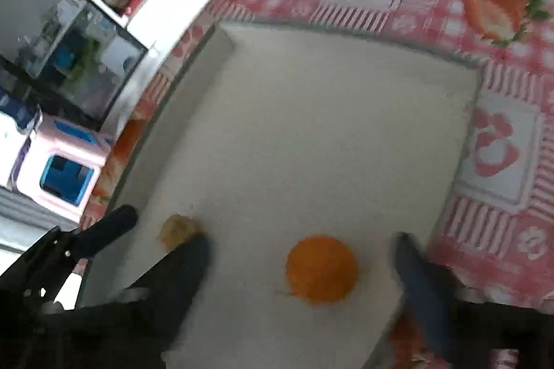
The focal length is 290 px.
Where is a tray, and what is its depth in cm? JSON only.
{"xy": [286, 133], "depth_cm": 19.3}
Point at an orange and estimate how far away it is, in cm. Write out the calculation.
Position in the image: (320, 268)
Edges: (285, 269), (358, 269)
Apparent size = 358 − 285 = 73 px
True size ≈ 3.5 cm
Distance = focal length × true size / apparent size = 290 × 3.5 / 73 = 13.9 cm
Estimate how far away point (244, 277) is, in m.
0.167
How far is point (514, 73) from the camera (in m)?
0.151
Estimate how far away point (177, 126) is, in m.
0.224
